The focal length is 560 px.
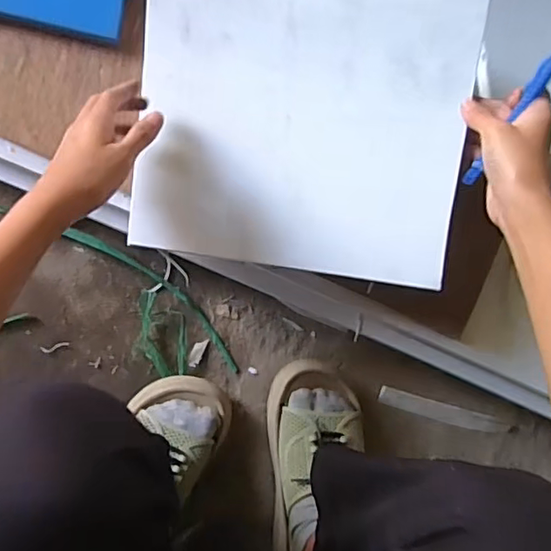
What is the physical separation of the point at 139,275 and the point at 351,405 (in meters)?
0.268

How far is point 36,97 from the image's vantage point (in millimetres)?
516

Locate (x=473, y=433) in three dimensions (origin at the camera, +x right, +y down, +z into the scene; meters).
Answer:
(0.234, 0.188, 0.653)

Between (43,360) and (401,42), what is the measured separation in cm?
46.5

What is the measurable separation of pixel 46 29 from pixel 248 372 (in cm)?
38.5

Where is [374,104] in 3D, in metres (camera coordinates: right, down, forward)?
(0.084, -0.143, 0.490)

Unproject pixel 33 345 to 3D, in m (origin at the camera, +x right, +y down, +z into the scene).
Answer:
(-0.256, 0.075, 0.589)

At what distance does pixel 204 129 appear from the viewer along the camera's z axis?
50.9 cm

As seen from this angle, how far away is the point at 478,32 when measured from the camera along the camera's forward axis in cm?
46.3

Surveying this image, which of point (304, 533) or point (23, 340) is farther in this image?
point (23, 340)

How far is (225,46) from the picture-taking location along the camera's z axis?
0.502 metres

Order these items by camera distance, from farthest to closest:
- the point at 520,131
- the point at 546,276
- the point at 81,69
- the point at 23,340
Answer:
the point at 23,340, the point at 81,69, the point at 520,131, the point at 546,276

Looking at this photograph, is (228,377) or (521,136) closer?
(521,136)

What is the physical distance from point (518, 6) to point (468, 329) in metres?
0.330

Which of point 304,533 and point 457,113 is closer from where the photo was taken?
point 457,113

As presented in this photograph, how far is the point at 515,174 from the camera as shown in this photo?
41.0 cm

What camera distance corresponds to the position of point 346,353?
63.4cm

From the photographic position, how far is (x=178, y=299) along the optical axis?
0.605m

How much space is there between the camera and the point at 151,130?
437 mm

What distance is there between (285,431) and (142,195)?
0.283 meters

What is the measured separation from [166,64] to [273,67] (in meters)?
0.095

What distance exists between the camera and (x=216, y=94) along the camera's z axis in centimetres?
50.5

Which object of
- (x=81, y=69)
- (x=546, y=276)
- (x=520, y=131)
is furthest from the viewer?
(x=81, y=69)
